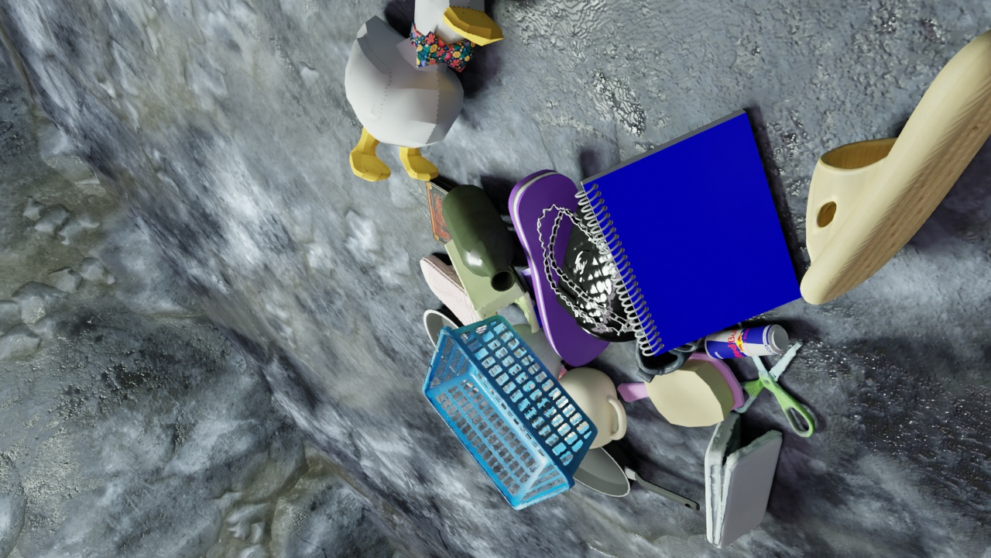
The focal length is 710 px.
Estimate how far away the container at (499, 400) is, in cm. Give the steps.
Opposite edges: (442, 328), (570, 487)
Physical size across the view ≈ 30.1 cm
Apparent size = √((570 - 442)² + (487 - 328)²) = 204 px
Depth = focal length · physical size / apparent size = 710 · 30.1 / 204 = 104.8 cm
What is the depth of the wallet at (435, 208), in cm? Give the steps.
Opposite edges: (438, 177), (447, 242)
Physical size across the view ≈ 10.1 cm
Apparent size = √((447 - 438)² + (242 - 177)²) = 66 px
Depth = focal length · physical size / apparent size = 710 · 10.1 / 66 = 108.7 cm
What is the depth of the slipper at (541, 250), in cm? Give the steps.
Opposite edges: (538, 171), (577, 366)
Physical size across the view ≈ 25.5 cm
Apparent size = √((577 - 538)² + (366 - 171)²) = 199 px
Depth = focal length · physical size / apparent size = 710 · 25.5 / 199 = 91.0 cm
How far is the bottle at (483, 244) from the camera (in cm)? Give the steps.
Opposite edges: (457, 186), (506, 289)
Physical size across the view ≈ 14.9 cm
Apparent size = √((506 - 457)² + (289 - 186)²) = 114 px
Depth = focal length · physical size / apparent size = 710 · 14.9 / 114 = 92.8 cm
